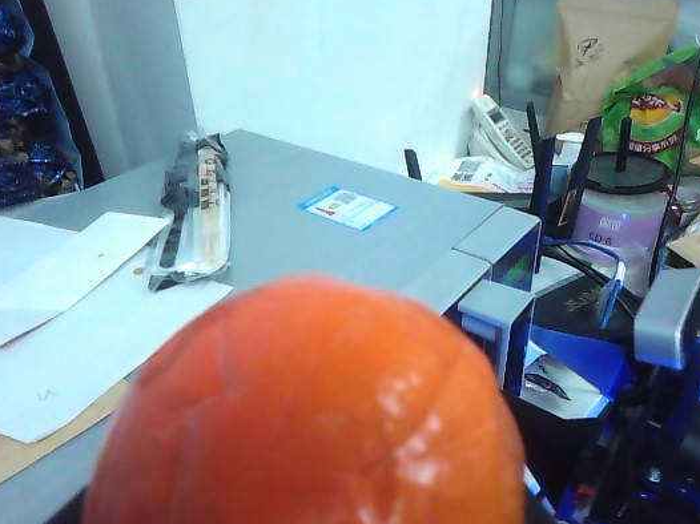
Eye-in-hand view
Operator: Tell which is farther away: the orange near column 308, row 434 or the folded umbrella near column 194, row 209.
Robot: folded umbrella
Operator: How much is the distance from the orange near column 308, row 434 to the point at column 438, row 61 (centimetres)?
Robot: 95.3
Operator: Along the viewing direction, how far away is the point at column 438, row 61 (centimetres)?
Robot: 95.5
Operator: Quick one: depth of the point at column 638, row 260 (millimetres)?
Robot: 808
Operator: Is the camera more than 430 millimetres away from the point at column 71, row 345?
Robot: no
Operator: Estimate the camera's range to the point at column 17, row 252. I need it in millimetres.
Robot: 407
